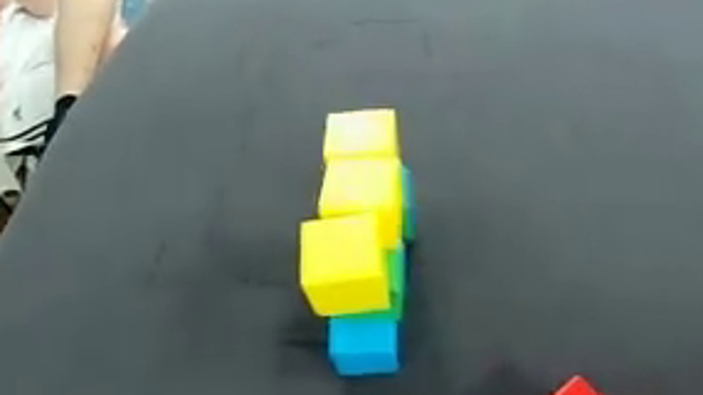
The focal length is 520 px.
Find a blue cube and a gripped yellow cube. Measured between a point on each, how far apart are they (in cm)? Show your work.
Blue cube: at (366, 341), depth ≈ 24.4 cm
Gripped yellow cube: at (366, 132), depth ≈ 23.5 cm
Offset across the image ≈ 9.8 cm
Depth offset = 24.4 - 23.5 = 0.9 cm
Straight-line distance = sqrt(offset across the image^2 + depth offset^2) = sqrt(9.8^2 + 0.9^2) = 9.8 cm
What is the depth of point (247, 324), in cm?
29.2
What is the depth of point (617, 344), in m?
0.259
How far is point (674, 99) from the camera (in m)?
0.353
